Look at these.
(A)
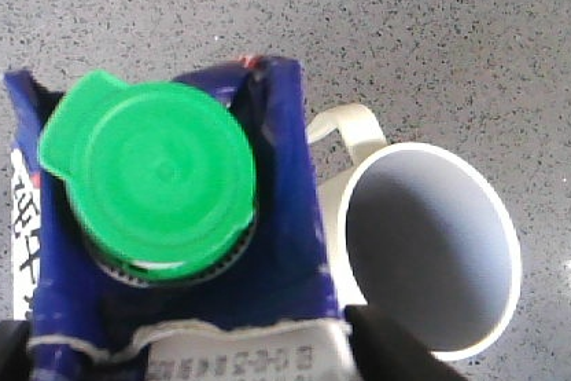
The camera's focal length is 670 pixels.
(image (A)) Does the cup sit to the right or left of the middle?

Right.

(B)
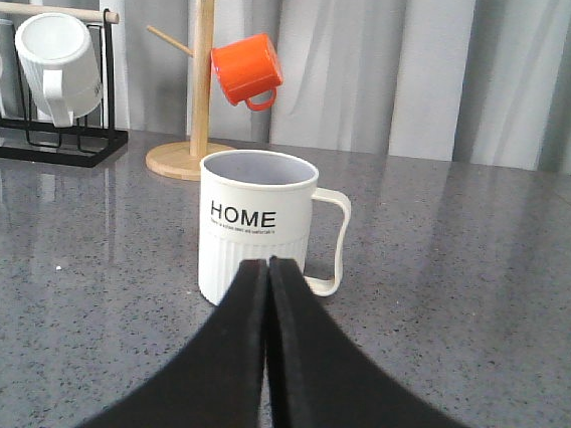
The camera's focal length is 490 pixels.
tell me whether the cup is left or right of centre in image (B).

Left.

